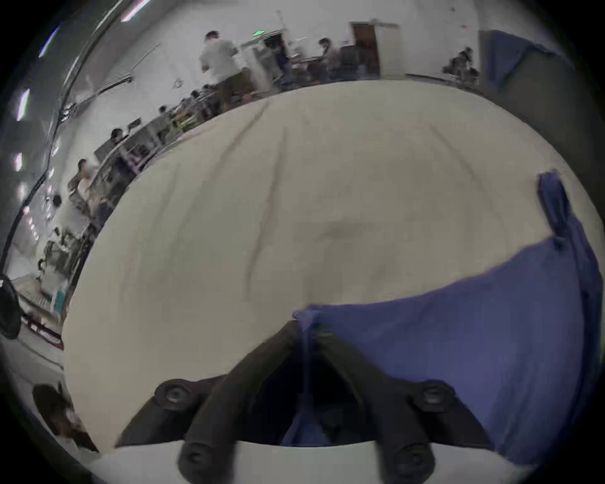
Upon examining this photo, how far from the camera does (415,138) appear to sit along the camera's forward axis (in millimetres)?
199

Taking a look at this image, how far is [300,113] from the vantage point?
0.351 m

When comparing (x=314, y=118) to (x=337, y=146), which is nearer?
(x=337, y=146)

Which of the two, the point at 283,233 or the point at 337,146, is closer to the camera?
the point at 283,233

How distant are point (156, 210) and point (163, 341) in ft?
0.859

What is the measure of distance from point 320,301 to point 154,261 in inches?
8.70

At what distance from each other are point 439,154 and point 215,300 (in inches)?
11.85

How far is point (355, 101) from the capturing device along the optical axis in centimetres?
34.8

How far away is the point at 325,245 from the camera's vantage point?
0.139 metres

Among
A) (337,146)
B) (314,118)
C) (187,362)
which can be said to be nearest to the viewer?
(187,362)

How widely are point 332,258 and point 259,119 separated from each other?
0.458 m

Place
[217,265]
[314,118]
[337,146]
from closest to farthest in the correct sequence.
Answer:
[217,265] < [337,146] < [314,118]

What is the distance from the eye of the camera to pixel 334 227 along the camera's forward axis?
0.479 feet

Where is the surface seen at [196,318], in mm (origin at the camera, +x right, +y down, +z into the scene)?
(-91, 65, 128)

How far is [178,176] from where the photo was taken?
0.330m

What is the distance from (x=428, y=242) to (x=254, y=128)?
42.4 centimetres

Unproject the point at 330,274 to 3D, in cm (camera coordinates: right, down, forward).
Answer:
(1.9, 2.3, 12.4)

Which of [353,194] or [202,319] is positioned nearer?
[202,319]

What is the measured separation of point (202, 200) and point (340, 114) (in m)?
0.304

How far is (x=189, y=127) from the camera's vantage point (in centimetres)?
352.6

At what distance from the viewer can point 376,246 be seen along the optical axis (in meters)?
0.127

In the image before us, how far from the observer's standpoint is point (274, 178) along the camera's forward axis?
20.7cm

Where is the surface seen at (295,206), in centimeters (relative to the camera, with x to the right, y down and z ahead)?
(-0.7, -3.5, 17.1)
